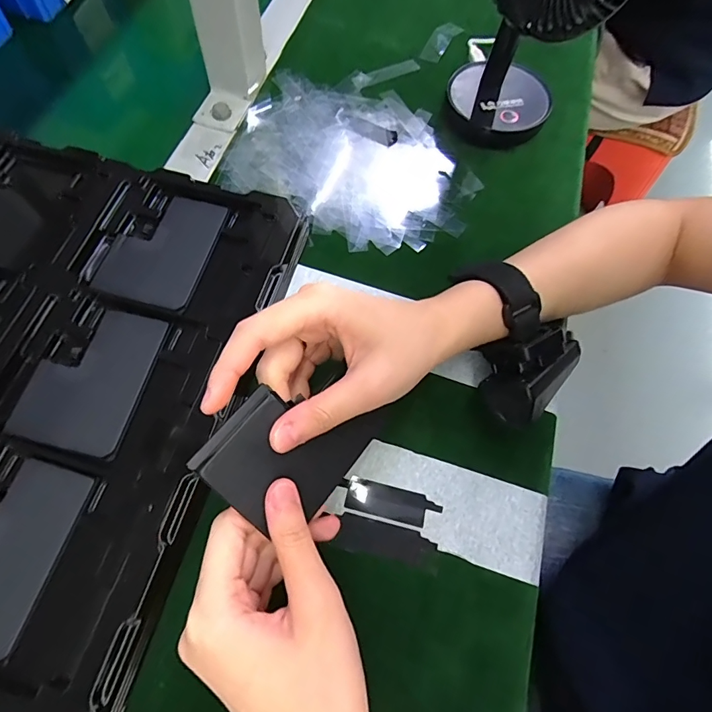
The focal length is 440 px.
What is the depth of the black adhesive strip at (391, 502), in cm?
26.7
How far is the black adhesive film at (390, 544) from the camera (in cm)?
25.8
